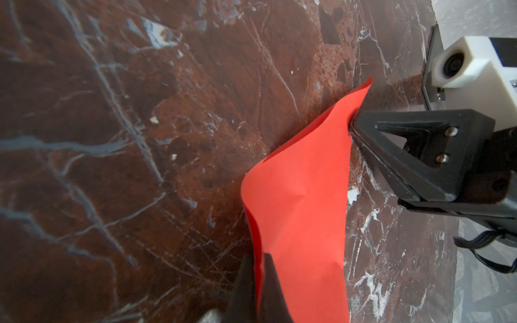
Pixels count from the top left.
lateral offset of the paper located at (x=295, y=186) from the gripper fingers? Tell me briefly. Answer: Looks like 23 mm right.
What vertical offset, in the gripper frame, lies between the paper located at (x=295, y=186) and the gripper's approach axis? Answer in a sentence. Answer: The paper located at (x=295, y=186) is 23 mm up.
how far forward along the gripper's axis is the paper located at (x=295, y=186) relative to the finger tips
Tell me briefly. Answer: Around 32 mm forward.
